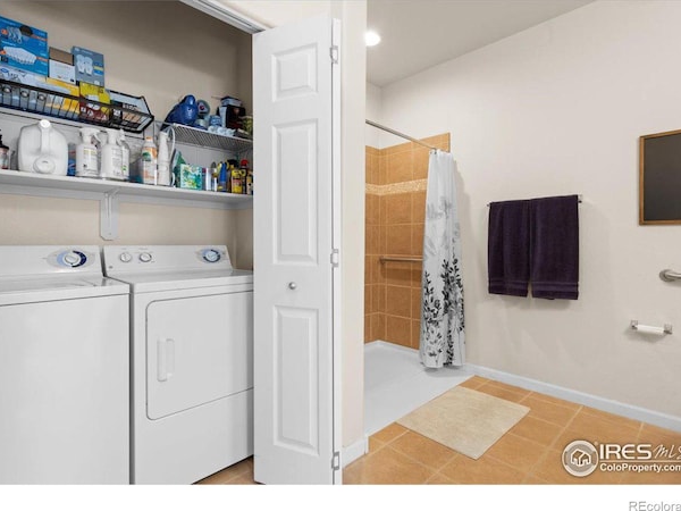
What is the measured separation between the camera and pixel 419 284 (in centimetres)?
334

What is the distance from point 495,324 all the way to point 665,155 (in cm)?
146

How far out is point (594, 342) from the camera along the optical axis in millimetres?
2310

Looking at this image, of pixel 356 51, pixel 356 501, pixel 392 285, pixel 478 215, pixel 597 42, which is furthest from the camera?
pixel 392 285

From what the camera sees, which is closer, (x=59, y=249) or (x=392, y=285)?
(x=59, y=249)

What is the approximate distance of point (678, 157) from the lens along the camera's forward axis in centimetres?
198

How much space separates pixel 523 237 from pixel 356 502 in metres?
2.02

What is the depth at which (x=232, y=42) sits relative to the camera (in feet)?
7.52

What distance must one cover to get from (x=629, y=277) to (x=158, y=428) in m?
2.61

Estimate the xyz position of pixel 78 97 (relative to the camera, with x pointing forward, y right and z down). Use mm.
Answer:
(1555, -1129, -683)

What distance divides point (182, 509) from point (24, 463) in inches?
20.6

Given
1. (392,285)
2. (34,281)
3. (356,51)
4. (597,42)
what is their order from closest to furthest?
1. (34,281)
2. (356,51)
3. (597,42)
4. (392,285)

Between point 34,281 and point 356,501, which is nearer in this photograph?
point 356,501

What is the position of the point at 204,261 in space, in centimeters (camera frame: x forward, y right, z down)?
(208, -78, 4)

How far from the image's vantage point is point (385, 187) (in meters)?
3.61

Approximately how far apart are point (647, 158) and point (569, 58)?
2.71ft

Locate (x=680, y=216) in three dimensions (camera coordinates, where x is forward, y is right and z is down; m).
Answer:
(1.97, 1.84, -0.21)

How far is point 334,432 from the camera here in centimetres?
144

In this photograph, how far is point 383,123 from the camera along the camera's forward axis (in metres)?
3.59

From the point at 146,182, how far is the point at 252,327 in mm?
851

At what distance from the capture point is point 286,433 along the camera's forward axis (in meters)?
1.54

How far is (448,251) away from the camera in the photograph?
2.84 meters

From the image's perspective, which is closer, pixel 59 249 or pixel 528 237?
pixel 59 249
